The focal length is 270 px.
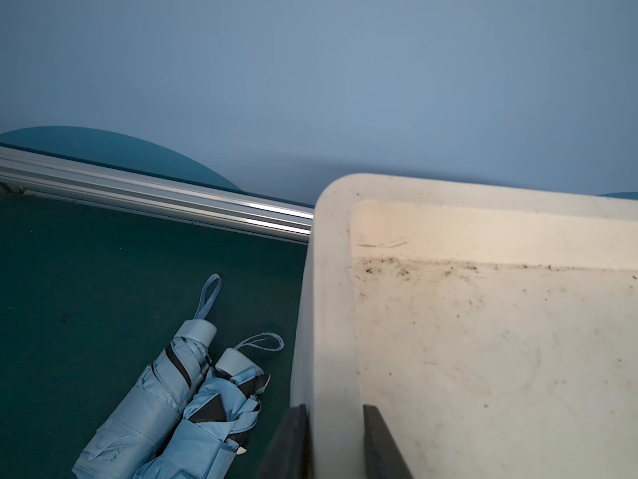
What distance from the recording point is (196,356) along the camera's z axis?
0.953 feet

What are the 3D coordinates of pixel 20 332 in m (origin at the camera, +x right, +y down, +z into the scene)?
(-0.340, 0.099, 0.317)

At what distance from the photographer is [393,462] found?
0.201 ft

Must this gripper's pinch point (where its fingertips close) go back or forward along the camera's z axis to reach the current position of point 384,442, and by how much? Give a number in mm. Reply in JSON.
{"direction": "back", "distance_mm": 23}

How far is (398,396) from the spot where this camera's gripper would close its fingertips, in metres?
0.036

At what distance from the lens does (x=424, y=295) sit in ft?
0.445

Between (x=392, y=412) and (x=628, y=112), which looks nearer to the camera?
(x=392, y=412)

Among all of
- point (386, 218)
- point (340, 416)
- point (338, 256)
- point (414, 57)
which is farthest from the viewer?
point (414, 57)

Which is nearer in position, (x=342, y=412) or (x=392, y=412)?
(x=342, y=412)

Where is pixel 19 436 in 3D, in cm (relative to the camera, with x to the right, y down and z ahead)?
(-29.3, 18.0, 26.3)

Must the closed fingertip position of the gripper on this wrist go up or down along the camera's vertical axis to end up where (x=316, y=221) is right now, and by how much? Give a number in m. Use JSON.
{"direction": "up", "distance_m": 0.064}

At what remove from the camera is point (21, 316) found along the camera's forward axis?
1.072ft

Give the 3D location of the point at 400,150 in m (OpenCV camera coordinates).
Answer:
(0.098, -0.097, 0.321)

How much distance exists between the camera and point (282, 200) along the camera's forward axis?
40.7cm

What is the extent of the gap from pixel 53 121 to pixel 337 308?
448 mm

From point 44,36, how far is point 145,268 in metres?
0.238

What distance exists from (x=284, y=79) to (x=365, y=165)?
5.03 inches

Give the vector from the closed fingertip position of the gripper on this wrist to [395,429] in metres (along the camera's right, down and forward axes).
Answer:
(0.026, 0.016, 0.013)

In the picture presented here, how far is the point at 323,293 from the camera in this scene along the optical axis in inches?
3.83

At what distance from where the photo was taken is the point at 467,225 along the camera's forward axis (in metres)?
0.128

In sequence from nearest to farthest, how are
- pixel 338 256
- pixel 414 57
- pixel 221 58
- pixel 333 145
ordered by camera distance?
1. pixel 338 256
2. pixel 414 57
3. pixel 221 58
4. pixel 333 145

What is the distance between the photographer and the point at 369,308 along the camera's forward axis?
0.425 ft

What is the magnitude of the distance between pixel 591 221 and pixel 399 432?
0.434ft

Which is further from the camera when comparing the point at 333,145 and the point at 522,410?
the point at 333,145

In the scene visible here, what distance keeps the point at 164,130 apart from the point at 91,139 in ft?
0.342

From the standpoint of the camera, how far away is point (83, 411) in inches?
11.01

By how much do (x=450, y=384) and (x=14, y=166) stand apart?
503 mm
